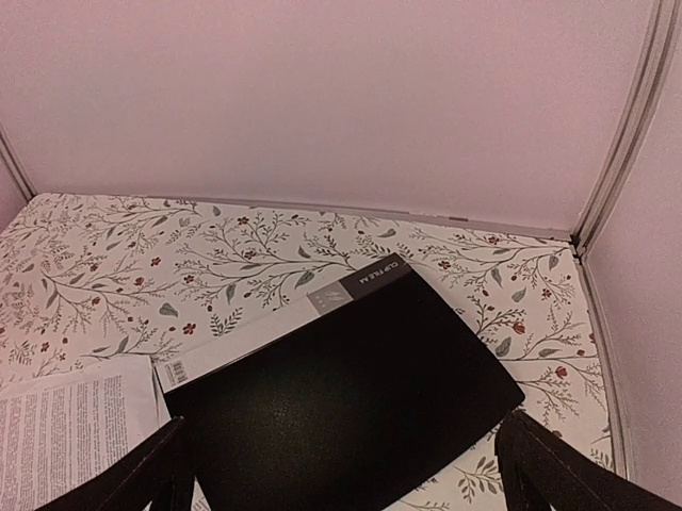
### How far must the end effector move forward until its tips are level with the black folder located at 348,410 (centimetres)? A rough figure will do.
16 cm forward.

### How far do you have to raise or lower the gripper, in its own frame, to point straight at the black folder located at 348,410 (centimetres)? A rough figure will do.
18 cm down.

